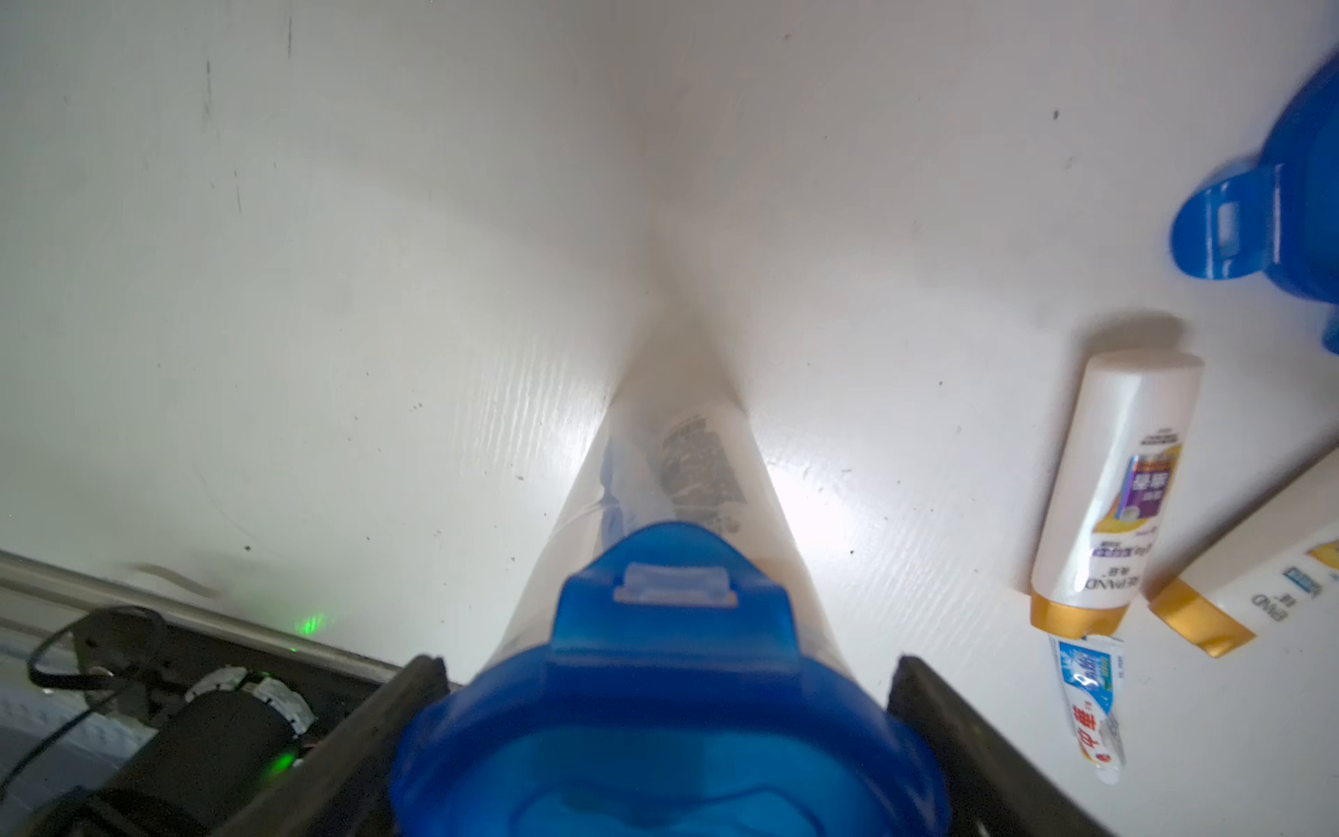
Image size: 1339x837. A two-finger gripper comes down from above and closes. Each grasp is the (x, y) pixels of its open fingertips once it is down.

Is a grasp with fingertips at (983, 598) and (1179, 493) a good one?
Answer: Yes

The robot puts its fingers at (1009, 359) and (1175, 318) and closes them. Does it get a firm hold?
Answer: No

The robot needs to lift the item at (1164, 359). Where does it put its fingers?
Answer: [[974, 593], [1181, 527]]

